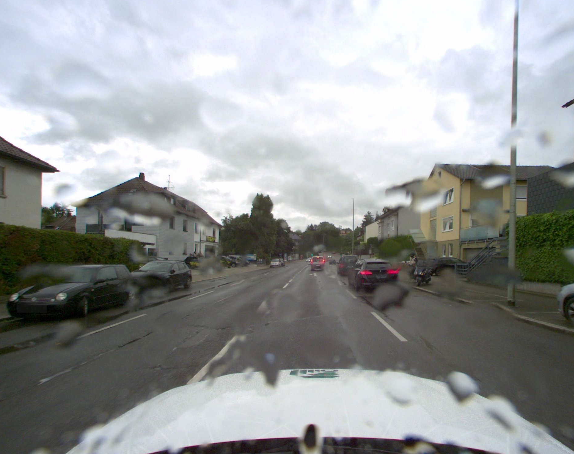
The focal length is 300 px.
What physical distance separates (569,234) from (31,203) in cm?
2555

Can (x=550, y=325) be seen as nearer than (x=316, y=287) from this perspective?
Yes

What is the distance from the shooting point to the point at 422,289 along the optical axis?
12.7m

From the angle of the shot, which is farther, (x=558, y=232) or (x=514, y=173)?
(x=558, y=232)

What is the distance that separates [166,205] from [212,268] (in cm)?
859

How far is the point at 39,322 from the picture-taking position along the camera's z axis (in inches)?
303

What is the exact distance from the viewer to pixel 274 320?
7.21m

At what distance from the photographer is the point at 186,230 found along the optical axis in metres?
38.8

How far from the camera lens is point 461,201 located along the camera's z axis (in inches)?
1060

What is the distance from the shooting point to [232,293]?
1321 cm

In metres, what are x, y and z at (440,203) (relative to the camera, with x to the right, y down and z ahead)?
(16.81, -2.45, 31.59)

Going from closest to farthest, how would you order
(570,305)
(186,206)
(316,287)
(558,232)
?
(570,305) < (558,232) < (316,287) < (186,206)

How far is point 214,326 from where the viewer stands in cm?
669

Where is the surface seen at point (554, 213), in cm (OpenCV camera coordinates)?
(946, -46, 984)

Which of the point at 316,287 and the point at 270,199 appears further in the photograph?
the point at 270,199

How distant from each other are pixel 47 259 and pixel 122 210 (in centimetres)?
2192

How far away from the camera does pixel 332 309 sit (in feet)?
28.1

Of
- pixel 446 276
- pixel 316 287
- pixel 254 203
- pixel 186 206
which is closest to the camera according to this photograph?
pixel 316 287

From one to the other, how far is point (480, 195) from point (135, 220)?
113ft

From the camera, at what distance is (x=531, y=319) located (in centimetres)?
625

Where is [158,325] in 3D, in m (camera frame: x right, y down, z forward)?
(-3.05, 2.33, 7.13)

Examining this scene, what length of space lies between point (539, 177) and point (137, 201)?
109 feet

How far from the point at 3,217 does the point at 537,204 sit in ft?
83.4
